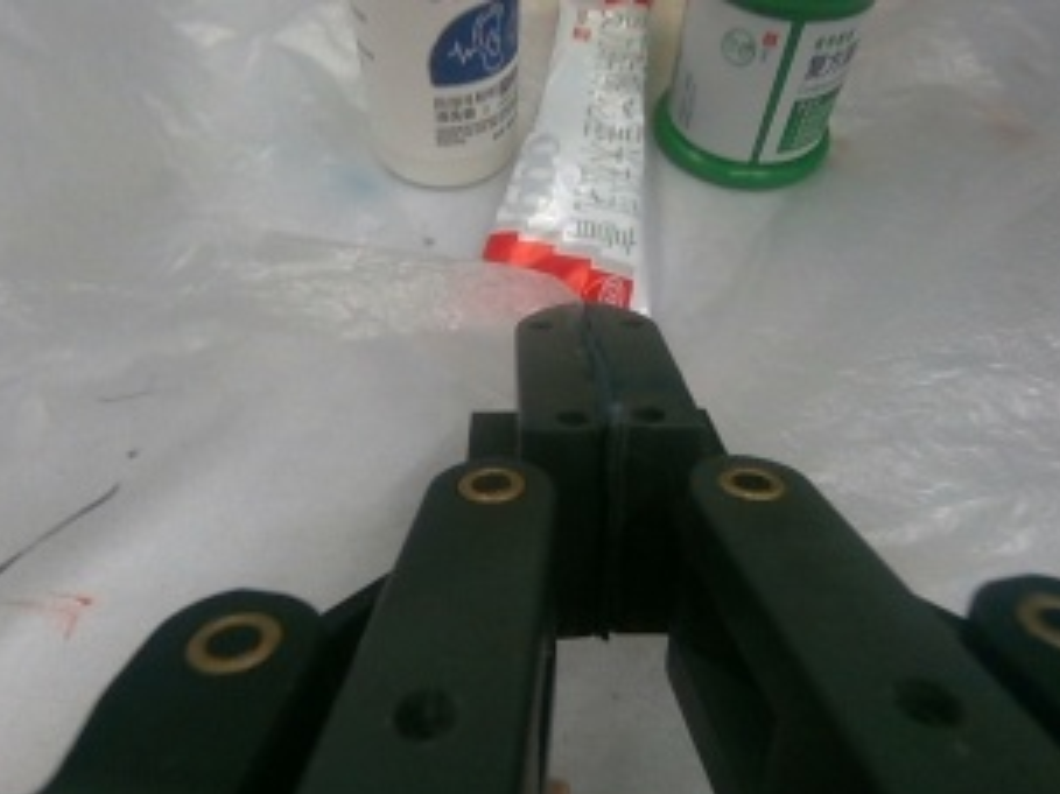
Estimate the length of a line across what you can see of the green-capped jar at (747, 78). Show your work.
Actual span ≈ 3.3 cm
Edge pixels: (675, 57), (833, 104)
Apparent span = √((833 − 675)² + (104 − 57)²) = 165 px
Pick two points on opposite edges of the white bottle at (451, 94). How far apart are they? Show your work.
Actual span ≈ 3.1 cm
Edge pixels: (365, 94), (523, 94)
Apparent span = 523 − 365 = 158 px
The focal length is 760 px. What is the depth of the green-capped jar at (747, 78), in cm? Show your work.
Distance = focal length × actual span ÷ apparent span = 760 × 3.3 ÷ 165 = 15.2 cm
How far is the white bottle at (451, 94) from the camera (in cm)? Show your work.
Distance = focal length × actual span ÷ apparent span = 760 × 3.1 ÷ 158 = 14.9 cm
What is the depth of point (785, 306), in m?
0.144
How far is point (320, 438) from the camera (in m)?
0.124
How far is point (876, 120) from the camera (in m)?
0.176
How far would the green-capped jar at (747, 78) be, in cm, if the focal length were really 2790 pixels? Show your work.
Distance = focal length × actual span ÷ apparent span = 2790 × 3.3 ÷ 165 = 55.8 cm
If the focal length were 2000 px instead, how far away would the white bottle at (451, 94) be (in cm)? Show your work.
Distance = focal length × actual span ÷ apparent span = 2000 × 3.1 ÷ 158 = 39.2 cm
